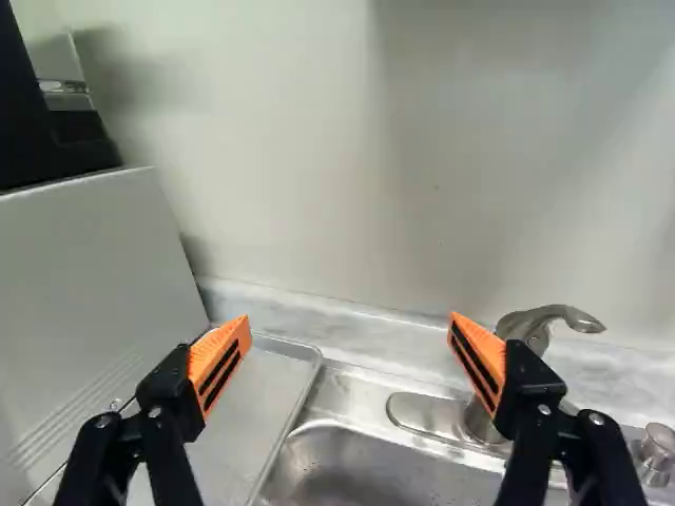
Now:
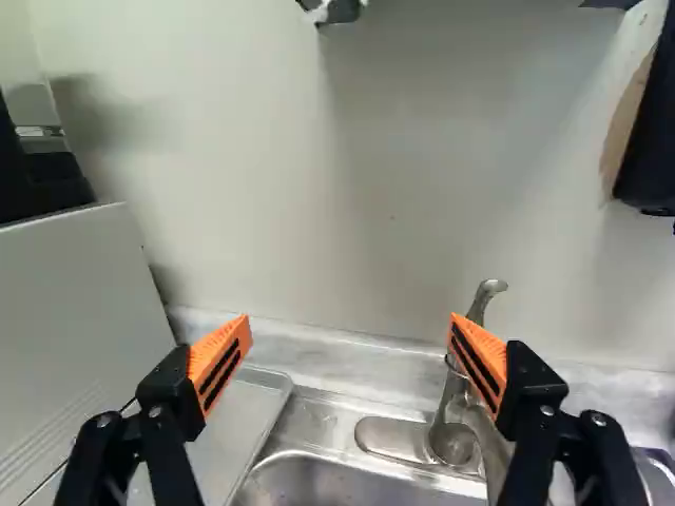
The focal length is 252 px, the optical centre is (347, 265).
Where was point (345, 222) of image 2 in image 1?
[386, 192]
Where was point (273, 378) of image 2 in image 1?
[303, 351]
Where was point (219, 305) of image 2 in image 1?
[249, 276]
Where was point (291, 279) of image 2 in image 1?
[324, 252]
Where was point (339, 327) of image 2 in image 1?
[370, 302]
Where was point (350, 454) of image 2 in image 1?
[382, 428]
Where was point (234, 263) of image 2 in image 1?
[265, 233]
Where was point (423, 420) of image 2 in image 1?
[457, 398]
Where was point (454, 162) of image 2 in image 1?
[517, 123]
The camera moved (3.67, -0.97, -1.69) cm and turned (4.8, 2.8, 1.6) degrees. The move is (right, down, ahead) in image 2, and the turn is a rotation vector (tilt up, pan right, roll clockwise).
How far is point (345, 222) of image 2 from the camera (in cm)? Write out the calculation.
Same point in image 1: (386, 192)
Lens distortion: small
With the camera's turn undone = (386, 192) rotated by (-4.8, -2.8, -1.6) degrees = (371, 214)
Disparity in x = 371 - 345 = 26 px
Pixels from centre = 371 - 347 = 24 px
Depth = (focal length * move right - pixels from centre * move ahead) / disparity = (252 * 3.67 - 24 * (-1.69)) / 26 = (924.84 - (-40.56)) / 26 = 965.4 / 26 = 37.1 cm
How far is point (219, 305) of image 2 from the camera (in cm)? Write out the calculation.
Same point in image 1: (249, 276)
Lens distortion: small
With the camera's turn undone = (249, 276) rotated by (-4.8, -2.8, -1.6) degrees = (234, 301)
Disparity in x = 234 - 219 = 15 px
Pixels from centre = 234 - 347 = -113 px
Depth = (focal length * move right - pixels from centre * move ahead) / disparity = (252 * 3.67 - (-113) * (-1.69)) / 15 = (924.84 - 190.97) / 15 = 733.87 / 15 = 48.9 cm
